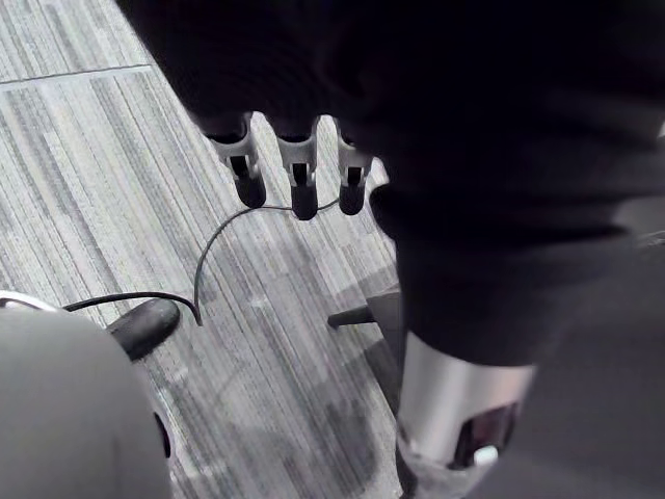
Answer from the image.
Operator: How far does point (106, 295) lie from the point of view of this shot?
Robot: 52.3cm
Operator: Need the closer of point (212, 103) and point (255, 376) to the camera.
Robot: point (212, 103)
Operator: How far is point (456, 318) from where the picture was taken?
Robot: 5.6cm
